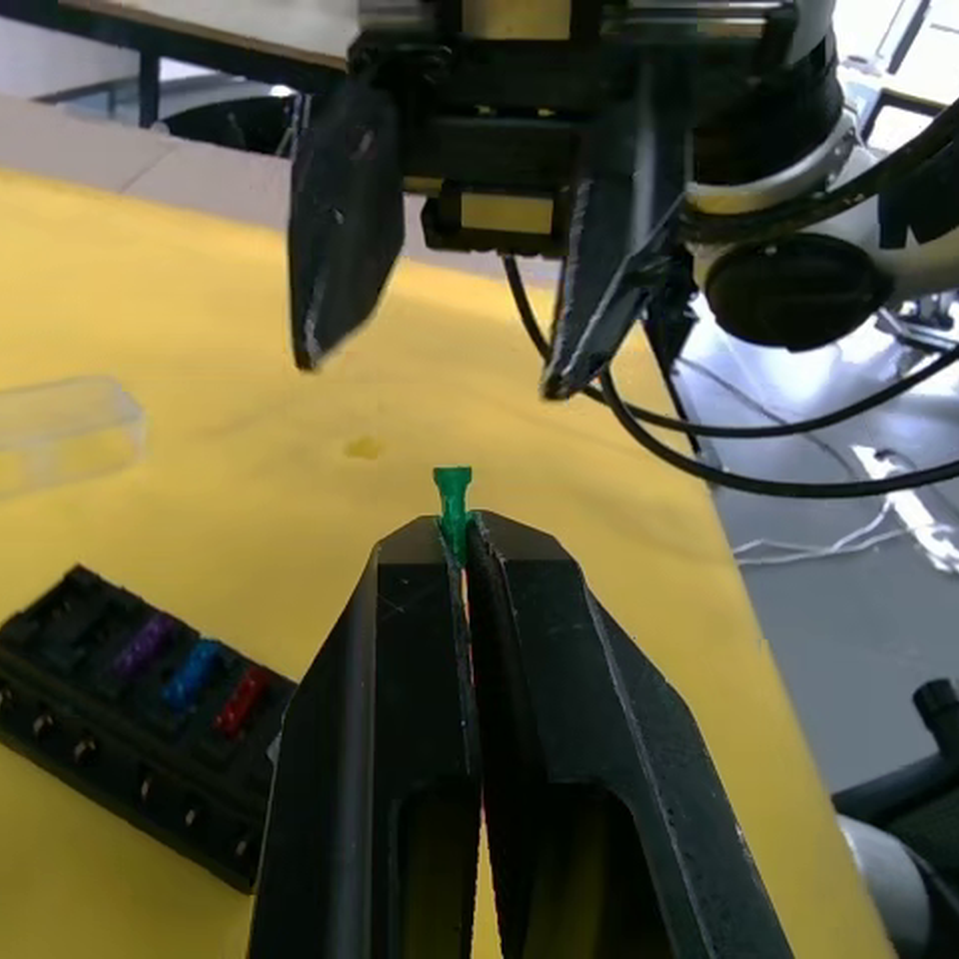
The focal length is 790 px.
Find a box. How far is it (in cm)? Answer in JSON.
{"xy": [140, 712], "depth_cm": 18.9}
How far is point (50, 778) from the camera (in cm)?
20.3
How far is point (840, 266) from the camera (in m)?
0.28
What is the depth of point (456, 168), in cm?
15.7
